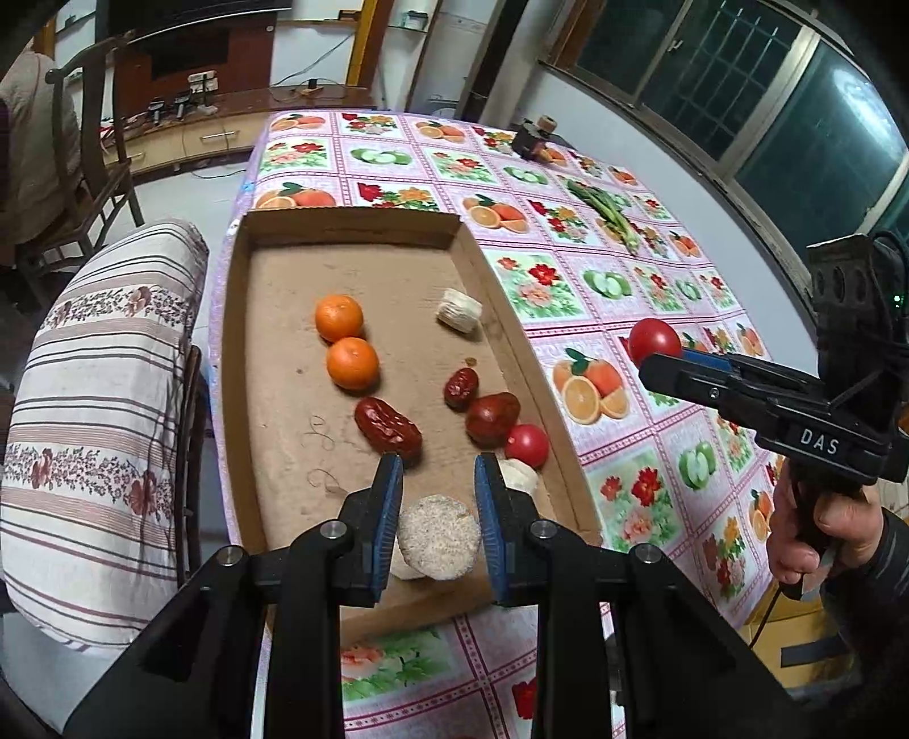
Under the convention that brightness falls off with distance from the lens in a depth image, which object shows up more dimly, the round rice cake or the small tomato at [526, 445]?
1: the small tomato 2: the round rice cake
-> 1
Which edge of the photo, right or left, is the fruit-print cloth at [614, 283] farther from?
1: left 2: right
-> 1
